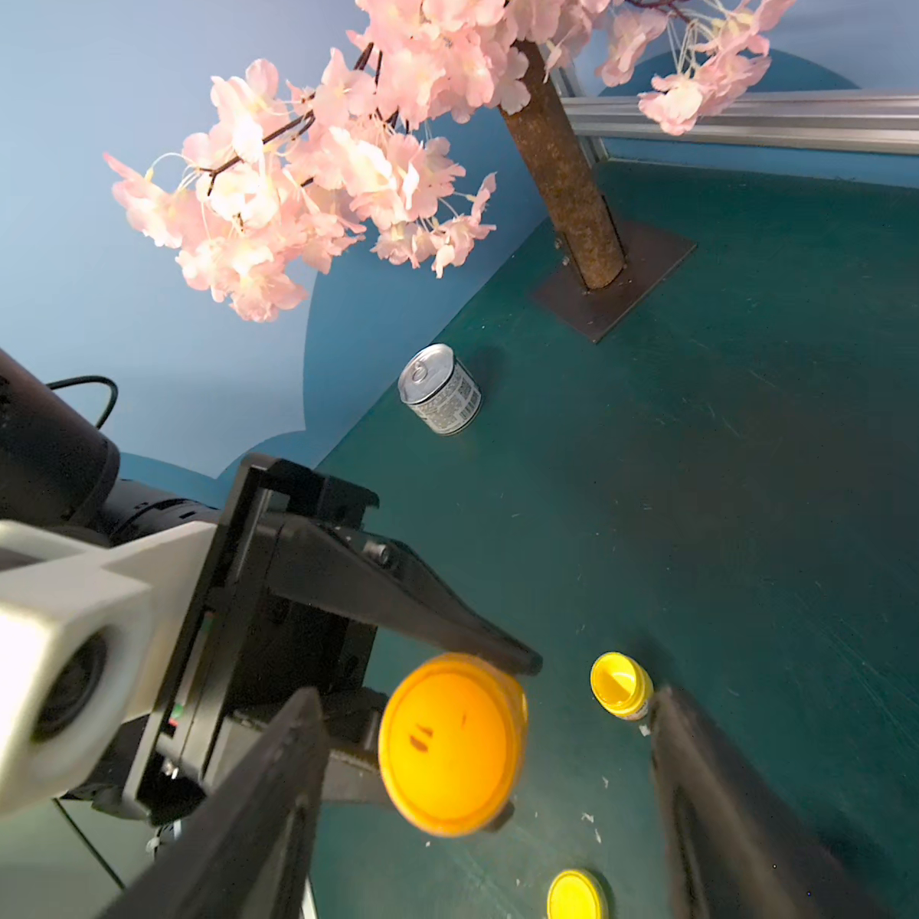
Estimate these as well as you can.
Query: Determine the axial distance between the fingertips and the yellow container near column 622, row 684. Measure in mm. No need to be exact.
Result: Still 171 millimetres.
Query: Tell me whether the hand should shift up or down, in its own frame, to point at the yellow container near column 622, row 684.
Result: You'd move down.
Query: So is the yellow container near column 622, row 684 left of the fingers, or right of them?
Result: Easy: right.
